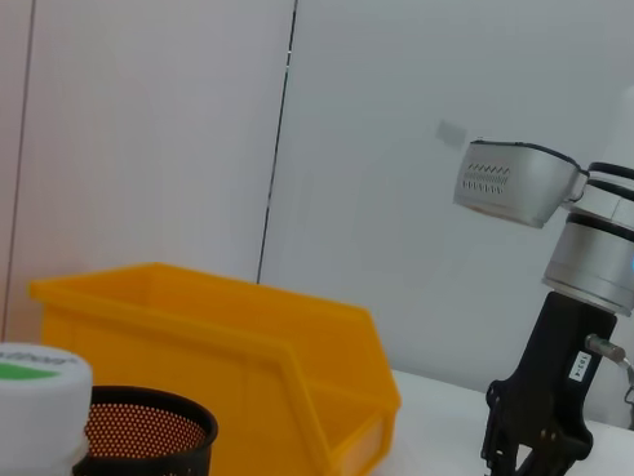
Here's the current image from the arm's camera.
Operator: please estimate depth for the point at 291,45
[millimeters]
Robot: roughly 893 millimeters
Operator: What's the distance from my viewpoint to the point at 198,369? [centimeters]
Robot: roughly 45.6 centimeters
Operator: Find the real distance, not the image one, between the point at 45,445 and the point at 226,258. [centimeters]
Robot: roughly 68.8 centimeters
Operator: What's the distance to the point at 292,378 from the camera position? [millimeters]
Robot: roughly 429 millimeters
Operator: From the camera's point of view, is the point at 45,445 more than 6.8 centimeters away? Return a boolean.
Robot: true
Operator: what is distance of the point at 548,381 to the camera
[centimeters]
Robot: roughly 48.2 centimeters
